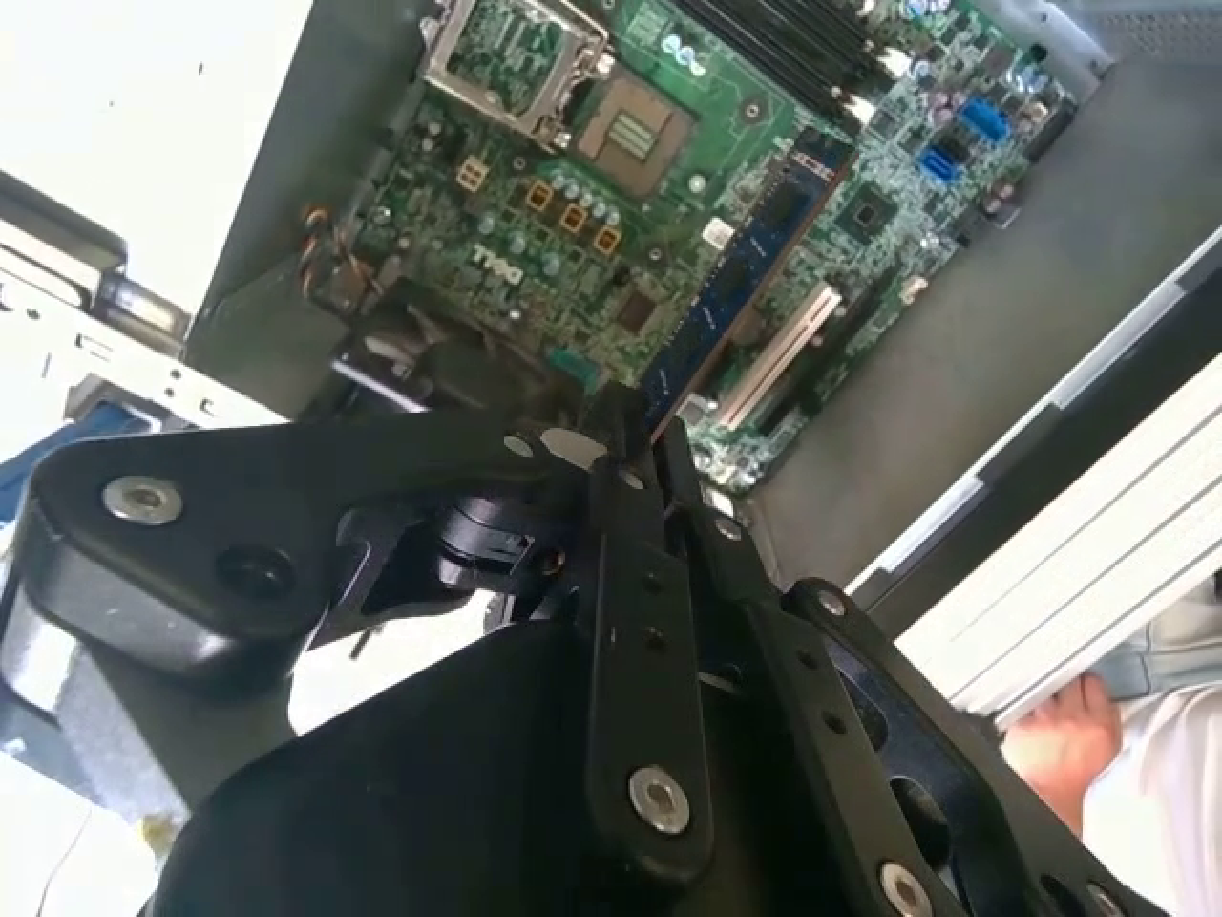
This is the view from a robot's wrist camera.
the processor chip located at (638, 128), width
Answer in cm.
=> I'd put it at 4.0 centimetres.
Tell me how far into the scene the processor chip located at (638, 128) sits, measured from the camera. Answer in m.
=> The camera is 0.335 metres from the processor chip located at (638, 128).
